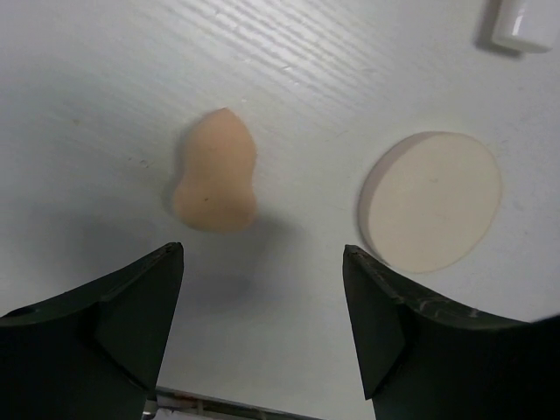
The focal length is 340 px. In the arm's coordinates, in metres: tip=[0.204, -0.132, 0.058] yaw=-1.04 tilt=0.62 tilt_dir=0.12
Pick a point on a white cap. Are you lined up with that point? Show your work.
White cap: at (528, 25)
Going straight down, the gripper lands at: (242, 218)
Gap right in the picture ≈ 0.141 m
Gap up in the picture ≈ 0.097 m
Picture right, in the arm's axes = (cos(yaw), sin(yaw)) = (cos(-1.04), sin(-1.04)) = (0.506, -0.862)
Picture up, in the arm's axes = (-sin(yaw), cos(yaw)) = (0.862, 0.506)
Move = gap right · picture right + gap up · picture up = 0.141 · (0.506, -0.862) + 0.097 · (0.862, 0.506) = (0.155, -0.072) m
Goal = tip + move = (0.204, -0.132) + (0.155, -0.072) = (0.359, -0.204) m
Length of the move = √(0.155² + (-0.072)²) = 0.171 m
Lined up (within 0.02 m)? 0.171 ≥ 0.02, so no
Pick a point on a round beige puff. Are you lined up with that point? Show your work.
Round beige puff: at (430, 197)
Going straight down, the gripper lands at: (242, 218)
Gap right in the picture ≈ 0.108 m
Gap up in the picture ≈ 0.008 m
Picture right, in the arm's axes = (cos(yaw), sin(yaw)) = (cos(-1.04), sin(-1.04)) = (0.506, -0.862)
Picture up, in the arm's axes = (-sin(yaw), cos(yaw)) = (0.862, 0.506)
Move = gap right · picture right + gap up · picture up = 0.108 · (0.506, -0.862) + 0.008 · (0.862, 0.506) = (0.062, -0.089) m
Goal = tip + move = (0.204, -0.132) + (0.062, -0.089) = (0.266, -0.221) m
Length of the move = √(0.062² + (-0.089)²) = 0.108 m
Lined up (within 0.02 m)? 0.108 ≥ 0.02, so no
